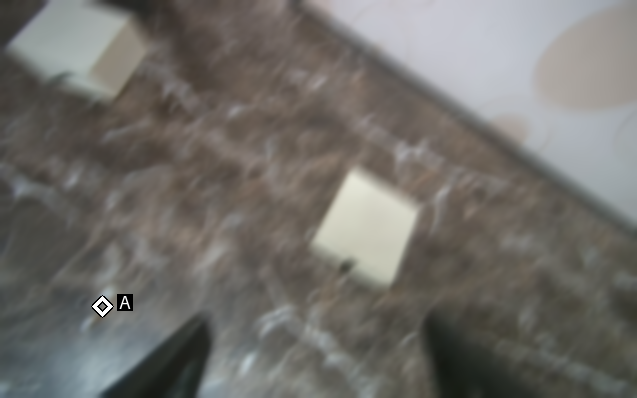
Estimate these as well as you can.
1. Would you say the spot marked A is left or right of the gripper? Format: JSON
{"value": "left"}
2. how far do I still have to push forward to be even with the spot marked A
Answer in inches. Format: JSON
{"value_in": 2.8}
